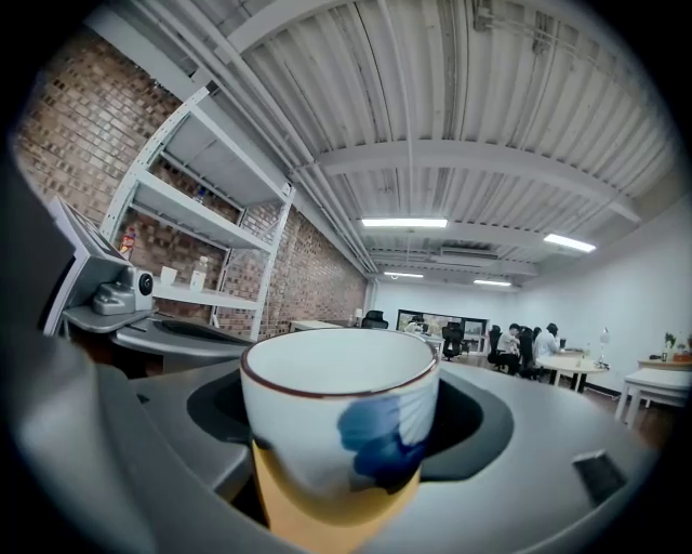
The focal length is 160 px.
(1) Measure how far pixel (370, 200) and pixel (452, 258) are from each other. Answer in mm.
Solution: 2148 millimetres
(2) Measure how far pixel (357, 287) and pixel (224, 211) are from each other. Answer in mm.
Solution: 3952 millimetres
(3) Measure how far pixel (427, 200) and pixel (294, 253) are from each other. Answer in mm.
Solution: 2074 millimetres
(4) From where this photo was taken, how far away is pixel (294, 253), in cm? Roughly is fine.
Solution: 212 centimetres
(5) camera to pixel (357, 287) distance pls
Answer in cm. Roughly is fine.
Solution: 476 centimetres
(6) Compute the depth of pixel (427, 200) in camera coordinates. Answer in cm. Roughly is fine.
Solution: 215 centimetres
